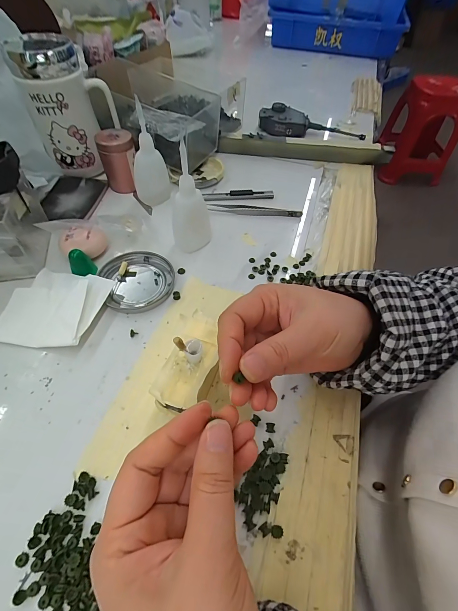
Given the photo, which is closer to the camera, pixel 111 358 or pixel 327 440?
pixel 327 440

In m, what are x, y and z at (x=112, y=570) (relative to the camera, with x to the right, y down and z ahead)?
(-0.048, 0.109, 0.116)

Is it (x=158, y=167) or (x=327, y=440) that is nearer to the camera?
(x=327, y=440)

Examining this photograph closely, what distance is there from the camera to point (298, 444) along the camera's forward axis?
8.72 inches

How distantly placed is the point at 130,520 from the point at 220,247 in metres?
0.285

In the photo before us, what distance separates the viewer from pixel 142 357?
265 millimetres

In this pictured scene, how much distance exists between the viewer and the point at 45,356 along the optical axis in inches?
10.40

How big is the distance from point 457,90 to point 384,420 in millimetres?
2066

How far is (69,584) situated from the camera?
6.63 inches

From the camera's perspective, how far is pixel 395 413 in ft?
0.951

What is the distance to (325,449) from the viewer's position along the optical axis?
0.220 m

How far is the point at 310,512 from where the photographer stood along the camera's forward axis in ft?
0.640

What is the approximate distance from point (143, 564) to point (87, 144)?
0.453 meters

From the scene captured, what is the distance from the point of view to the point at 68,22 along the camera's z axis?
46.7cm

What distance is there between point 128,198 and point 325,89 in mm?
862

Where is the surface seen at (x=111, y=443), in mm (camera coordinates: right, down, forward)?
(-90, 107, 221)

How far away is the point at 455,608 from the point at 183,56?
1.077m

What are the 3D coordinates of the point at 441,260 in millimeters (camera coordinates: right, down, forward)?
(1285, -263, 1736)

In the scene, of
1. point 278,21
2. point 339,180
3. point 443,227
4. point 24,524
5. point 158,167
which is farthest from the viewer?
point 443,227

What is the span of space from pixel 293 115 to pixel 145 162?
31.0 cm

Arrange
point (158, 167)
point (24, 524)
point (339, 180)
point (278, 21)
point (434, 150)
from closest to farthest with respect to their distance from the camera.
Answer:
1. point (24, 524)
2. point (158, 167)
3. point (339, 180)
4. point (278, 21)
5. point (434, 150)

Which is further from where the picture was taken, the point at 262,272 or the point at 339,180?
the point at 339,180

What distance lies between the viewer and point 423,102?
1666mm
